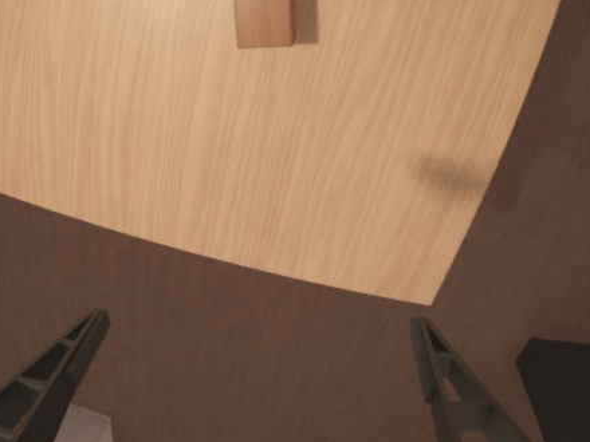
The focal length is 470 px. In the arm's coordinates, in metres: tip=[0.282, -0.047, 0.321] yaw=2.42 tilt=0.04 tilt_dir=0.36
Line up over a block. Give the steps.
Block: pixel (266, 18)
Where the gripper would land: (303, 87)
Error right in the picture ≈ -0.022 m
Error up in the picture ≈ 0.059 m
Picture right, in the arm's axes = (cos(yaw), sin(yaw)) = (cos(2.42), sin(2.42)) = (-0.751, 0.661)
Picture up, in the arm's axes = (-sin(yaw), cos(yaw)) = (-0.661, -0.751)
Move = error right × picture right + error up × picture up = -0.022 × (-0.751, 0.661) + 0.059 × (-0.661, -0.751) = (-0.022, -0.059) m
Goal = tip + move = (0.282, -0.047) + (-0.022, -0.059) = (0.260, -0.106) m
Length of the move = √((-0.022)² + (-0.059)²) = 0.063 m
Already lined up (within 0.02 m)? 0.063 ≥ 0.02, so no
